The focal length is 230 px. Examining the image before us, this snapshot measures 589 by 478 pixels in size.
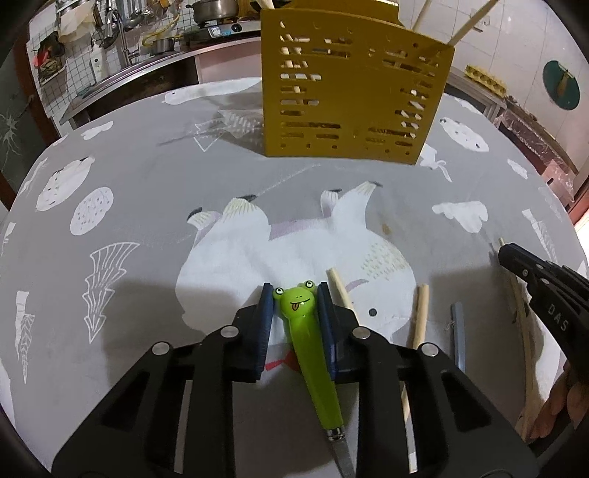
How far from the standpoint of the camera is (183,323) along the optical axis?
0.366 feet

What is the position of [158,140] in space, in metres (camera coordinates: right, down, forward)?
(-0.155, -0.108, 0.211)

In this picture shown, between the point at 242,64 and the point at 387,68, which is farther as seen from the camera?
the point at 242,64

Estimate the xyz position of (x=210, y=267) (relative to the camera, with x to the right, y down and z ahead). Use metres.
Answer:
(-0.052, 0.020, 0.133)

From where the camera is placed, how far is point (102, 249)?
133 millimetres

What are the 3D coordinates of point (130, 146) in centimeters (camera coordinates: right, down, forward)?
(-19.8, -10.7, 20.8)

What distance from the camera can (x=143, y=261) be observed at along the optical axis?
131 millimetres

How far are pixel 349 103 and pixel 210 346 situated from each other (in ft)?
0.586

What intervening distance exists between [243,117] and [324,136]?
112 millimetres

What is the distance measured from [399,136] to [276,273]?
15.9 centimetres

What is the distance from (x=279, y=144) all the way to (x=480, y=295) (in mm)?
203

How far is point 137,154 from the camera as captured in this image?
0.651ft

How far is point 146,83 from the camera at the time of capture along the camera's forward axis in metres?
0.644

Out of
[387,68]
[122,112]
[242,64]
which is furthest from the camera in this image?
[242,64]

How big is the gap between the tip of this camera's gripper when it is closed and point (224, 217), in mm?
72

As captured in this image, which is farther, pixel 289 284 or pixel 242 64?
pixel 242 64

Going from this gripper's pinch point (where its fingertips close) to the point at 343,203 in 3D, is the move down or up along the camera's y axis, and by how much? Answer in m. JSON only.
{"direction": "up", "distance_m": 0.058}

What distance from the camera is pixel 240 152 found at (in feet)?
0.643

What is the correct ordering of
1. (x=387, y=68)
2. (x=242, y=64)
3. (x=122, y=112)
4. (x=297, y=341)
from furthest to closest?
(x=242, y=64)
(x=122, y=112)
(x=387, y=68)
(x=297, y=341)

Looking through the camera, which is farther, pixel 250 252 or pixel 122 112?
pixel 122 112

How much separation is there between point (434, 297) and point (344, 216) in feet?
0.278

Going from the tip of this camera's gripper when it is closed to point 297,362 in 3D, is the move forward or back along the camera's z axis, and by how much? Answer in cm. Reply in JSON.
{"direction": "back", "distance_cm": 2.6}

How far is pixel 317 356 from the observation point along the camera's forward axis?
9.9cm

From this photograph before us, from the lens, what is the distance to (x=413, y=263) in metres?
0.138

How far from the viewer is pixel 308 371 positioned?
0.096 m

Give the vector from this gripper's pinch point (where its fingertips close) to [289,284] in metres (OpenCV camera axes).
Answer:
(-0.003, -0.006, -0.002)

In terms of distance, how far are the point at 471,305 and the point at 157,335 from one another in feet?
0.670
